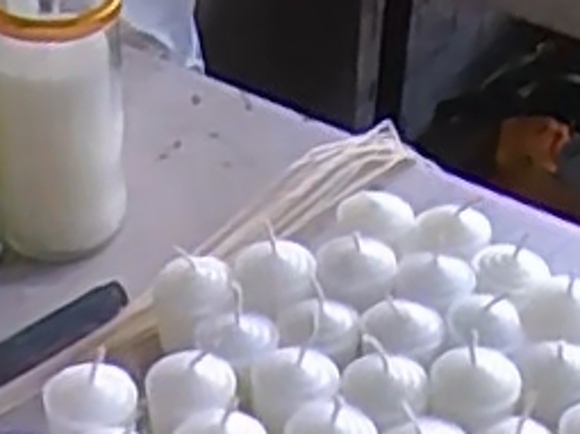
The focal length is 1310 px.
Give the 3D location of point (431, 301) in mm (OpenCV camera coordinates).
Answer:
(68, 40, 625)

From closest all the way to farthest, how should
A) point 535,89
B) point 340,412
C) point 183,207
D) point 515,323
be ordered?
1. point 340,412
2. point 515,323
3. point 183,207
4. point 535,89

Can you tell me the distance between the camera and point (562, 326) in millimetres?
613

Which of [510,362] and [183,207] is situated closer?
[510,362]

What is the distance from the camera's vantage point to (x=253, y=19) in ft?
4.04

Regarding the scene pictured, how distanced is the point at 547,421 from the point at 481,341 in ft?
0.16

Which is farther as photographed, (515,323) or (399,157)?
(399,157)

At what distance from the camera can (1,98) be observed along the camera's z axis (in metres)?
0.66

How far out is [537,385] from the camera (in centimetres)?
57.4

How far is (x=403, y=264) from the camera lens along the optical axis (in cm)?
65.3

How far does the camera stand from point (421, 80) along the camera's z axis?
6.313 feet

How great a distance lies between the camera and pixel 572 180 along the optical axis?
127.2cm

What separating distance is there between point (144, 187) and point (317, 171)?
10.9 cm

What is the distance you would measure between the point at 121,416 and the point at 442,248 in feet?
0.61

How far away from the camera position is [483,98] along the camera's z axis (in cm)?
141.7

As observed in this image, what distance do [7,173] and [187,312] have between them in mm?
138

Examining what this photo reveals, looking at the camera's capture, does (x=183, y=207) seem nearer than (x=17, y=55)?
No

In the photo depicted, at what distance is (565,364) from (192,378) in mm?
166

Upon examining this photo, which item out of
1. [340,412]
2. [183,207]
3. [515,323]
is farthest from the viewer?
[183,207]

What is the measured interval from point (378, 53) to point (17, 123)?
66.3cm

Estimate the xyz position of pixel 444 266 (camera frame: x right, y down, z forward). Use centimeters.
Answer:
(7.5, 2.4, 63.2)

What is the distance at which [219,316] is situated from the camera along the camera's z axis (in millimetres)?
612

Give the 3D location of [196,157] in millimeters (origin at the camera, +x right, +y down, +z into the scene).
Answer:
(-57, -36, 805)
